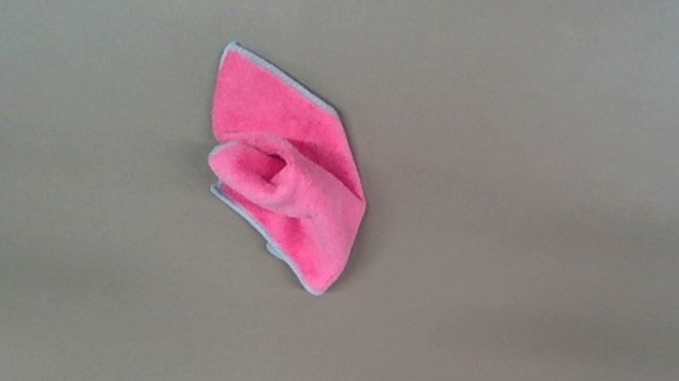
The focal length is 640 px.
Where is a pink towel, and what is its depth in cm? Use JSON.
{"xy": [285, 166], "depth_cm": 45.8}
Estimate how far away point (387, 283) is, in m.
0.573
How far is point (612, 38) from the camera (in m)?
0.512
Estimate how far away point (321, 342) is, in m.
0.590
